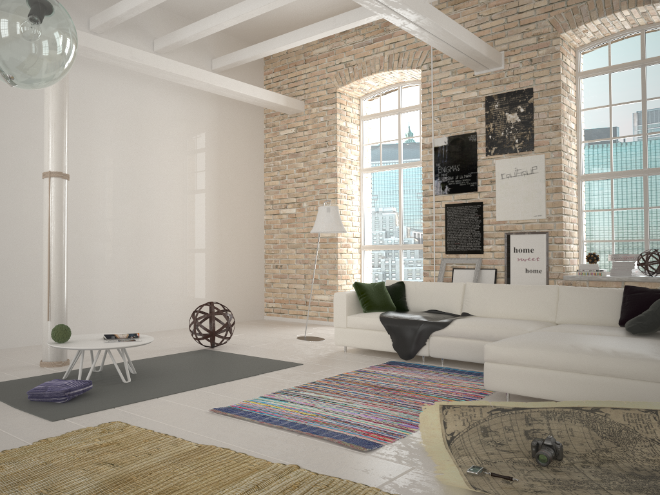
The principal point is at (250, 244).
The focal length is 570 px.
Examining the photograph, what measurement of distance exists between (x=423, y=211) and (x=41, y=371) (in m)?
5.38

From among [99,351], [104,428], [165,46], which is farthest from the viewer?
[165,46]

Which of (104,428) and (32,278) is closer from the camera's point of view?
(104,428)

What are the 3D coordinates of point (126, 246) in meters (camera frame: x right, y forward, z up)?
(-1.74, 8.02, -0.03)

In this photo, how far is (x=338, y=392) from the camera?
4487 mm

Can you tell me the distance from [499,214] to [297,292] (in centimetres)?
349

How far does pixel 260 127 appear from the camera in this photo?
10082 mm

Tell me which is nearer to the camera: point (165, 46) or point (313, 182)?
point (165, 46)

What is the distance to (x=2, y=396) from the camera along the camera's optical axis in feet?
14.3

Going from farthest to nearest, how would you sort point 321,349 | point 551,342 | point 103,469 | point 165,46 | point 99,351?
point 165,46
point 321,349
point 99,351
point 551,342
point 103,469

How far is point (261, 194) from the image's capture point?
396 inches

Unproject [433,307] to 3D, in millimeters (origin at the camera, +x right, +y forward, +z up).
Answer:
(2052, 6454, -703)

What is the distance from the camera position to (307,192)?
372 inches

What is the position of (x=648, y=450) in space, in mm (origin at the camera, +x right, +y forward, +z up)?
(2113, 3056, -1094)

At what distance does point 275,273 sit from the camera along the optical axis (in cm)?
992

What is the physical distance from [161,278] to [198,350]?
2.13m

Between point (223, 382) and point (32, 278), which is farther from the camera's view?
point (32, 278)

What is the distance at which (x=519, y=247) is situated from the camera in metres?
7.13

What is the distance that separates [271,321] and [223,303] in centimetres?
92

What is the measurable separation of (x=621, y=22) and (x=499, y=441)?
233 inches

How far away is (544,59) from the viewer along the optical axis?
697 cm

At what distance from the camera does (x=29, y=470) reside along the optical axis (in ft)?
9.31

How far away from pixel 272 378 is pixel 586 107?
5452mm
